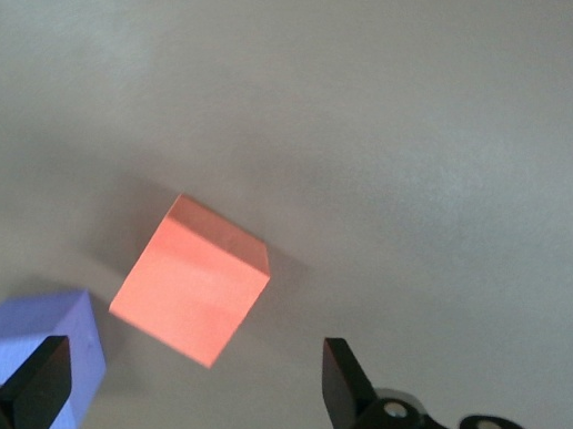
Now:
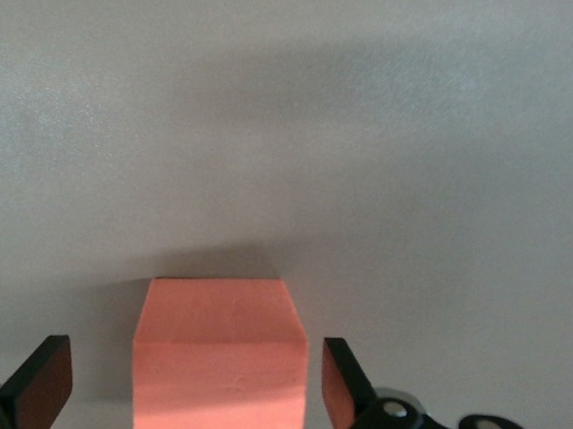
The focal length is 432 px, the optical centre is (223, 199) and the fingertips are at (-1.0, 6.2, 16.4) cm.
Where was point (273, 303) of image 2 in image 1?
[255, 250]
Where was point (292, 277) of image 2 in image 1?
[272, 247]
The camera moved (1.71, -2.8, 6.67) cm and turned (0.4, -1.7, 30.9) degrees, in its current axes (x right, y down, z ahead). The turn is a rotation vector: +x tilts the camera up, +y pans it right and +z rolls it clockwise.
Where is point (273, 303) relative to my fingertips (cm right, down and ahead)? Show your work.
In image 1: (255, 250)
Lens distortion: small
With the camera's turn undone = (255, 250) rotated by (-0.4, 1.7, -30.9) degrees = (290, 226)
Parallax in y = 226 - 303 = -77 px
Pixels from centre = 226 - 199 = 27 px
Depth = (focal length * move down - pixels from centre * move ahead) / parallax = (432 * (-2.8) - 27 * 6.67) / (-77) = (-1209.6 - 180.09) / (-77) = -1389.69 / (-77) = 18.0 cm
Right of the camera = (x - centre x) * depth / focal length = (273 - 223) * 18.0 / 432 = 2.1 cm
Down from the camera = (y - centre y) * depth / focal length = (303 - 199) * 18.0 / 432 = 4.3 cm
From the fingertips = (right, down, depth) - fingertips = (2.1, 4.3, 18.0) - (-1.0, 6.2, 16.4) = (3.1, -1.9, 1.6) cm
Would closing now pinch that exact spot? no
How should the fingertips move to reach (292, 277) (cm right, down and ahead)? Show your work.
In image 1: (272, 247)
Lens distortion: small
With the camera's turn undone = (272, 247) rotated by (-0.4, 1.7, -30.9) degrees = (303, 215)
Parallax in y = 215 - 277 = -62 px
Pixels from centre = 215 - 199 = 16 px
Depth = (focal length * move down - pixels from centre * move ahead) / parallax = (432 * (-2.8) - 16 * 6.67) / (-62) = (-1209.6 - 106.72) / (-62) = -1316.32 / (-62) = 21.2 cm
Right of the camera = (x - centre x) * depth / focal length = (292 - 223) * 21.2 / 432 = 3.4 cm
Down from the camera = (y - centre y) * depth / focal length = (277 - 199) * 21.2 / 432 = 3.8 cm
From the fingertips = (right, down, depth) - fingertips = (3.4, 3.8, 21.2) - (-1.0, 6.2, 16.4) = (4.4, -2.4, 4.8) cm
Would closing now pinch that exact spot? no
